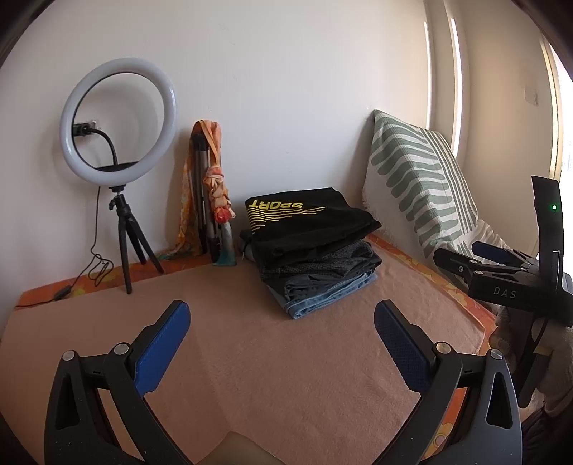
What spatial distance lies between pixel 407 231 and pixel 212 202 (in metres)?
0.59

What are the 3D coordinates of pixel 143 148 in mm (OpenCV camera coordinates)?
(-314, -201, 396)

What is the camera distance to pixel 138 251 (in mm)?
456

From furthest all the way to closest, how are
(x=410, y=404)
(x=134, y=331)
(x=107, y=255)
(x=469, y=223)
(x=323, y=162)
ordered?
(x=469, y=223) > (x=323, y=162) > (x=107, y=255) > (x=134, y=331) > (x=410, y=404)

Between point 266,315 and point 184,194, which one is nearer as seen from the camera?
point 266,315

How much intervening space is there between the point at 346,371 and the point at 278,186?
49.6 cm

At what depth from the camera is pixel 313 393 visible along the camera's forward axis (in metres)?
0.25

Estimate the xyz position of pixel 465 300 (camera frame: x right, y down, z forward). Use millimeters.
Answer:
(466, 162, 401)

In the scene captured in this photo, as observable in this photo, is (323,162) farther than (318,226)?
Yes

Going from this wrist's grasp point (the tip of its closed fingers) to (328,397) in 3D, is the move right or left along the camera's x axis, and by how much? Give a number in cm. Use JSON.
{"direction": "right", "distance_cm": 6.5}

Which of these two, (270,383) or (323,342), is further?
(323,342)

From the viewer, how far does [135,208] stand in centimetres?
44.5

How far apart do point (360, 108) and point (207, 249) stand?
2.191 ft

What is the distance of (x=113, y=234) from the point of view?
1.436 feet

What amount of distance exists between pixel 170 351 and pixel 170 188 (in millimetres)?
477

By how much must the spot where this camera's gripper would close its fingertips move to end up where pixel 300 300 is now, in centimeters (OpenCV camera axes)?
(3.2, 7.9, 25.7)

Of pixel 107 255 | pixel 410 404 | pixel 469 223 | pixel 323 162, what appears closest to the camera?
pixel 410 404

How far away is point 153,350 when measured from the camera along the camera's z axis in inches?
2.74

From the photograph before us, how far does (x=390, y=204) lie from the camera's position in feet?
2.19

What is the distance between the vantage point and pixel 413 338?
72mm

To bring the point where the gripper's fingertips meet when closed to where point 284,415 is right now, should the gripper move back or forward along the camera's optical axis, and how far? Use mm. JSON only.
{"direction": "forward", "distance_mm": 90}

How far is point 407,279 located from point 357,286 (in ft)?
0.52

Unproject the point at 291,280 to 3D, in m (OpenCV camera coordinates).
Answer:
(0.015, 0.072, 0.364)

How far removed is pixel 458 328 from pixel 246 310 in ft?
1.49

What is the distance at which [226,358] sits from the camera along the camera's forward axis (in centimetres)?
29.8

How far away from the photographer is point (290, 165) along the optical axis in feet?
1.98

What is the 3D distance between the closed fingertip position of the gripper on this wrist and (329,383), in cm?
23.4
